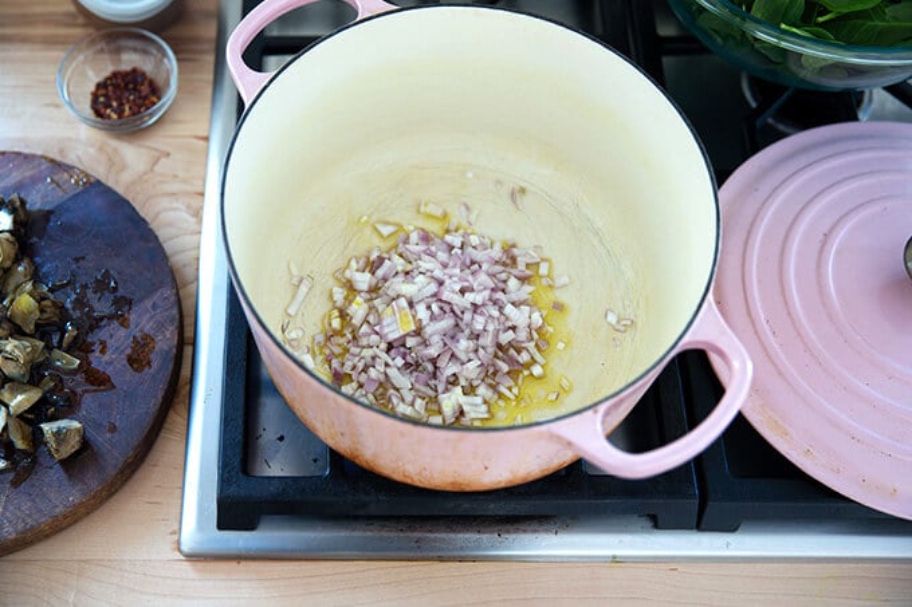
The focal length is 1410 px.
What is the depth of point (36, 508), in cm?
81.1
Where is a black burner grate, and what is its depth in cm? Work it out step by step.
Location: (423, 501)
Edge pixels: (221, 453), (692, 481)
Apparent size = √((692 - 221)² + (481 - 453)²) = 472 px
Physical size ≈ 27.2 cm
Depth = focal length × physical size / apparent size = 1410 × 27.2 / 472 = 81.3 cm
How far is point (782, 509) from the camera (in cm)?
81.7
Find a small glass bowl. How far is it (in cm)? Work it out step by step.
Location: (110, 60)
Edge pixels: (57, 83), (176, 63)
Apparent size = √((176 - 57)² + (83 - 63)²) = 121 px
Physical size ≈ 8.4 cm
Depth = focal length × physical size / apparent size = 1410 × 8.4 / 121 = 97.9 cm
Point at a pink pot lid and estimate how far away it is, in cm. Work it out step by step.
Location: (826, 303)
Edge pixels: (810, 131), (848, 496)
Apparent size = √((848 - 810)² + (496 - 131)²) = 367 px
Physical size ≈ 21.9 cm
Depth = focal length × physical size / apparent size = 1410 × 21.9 / 367 = 84.1 cm
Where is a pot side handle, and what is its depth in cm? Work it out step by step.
Location: (683, 445)
Edge pixels: (600, 466), (745, 349)
Apparent size = √((745 - 600)² + (466 - 349)²) = 186 px
Physical size ≈ 9.3 cm
Depth = focal length × physical size / apparent size = 1410 × 9.3 / 186 = 70.5 cm
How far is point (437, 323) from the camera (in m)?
0.848
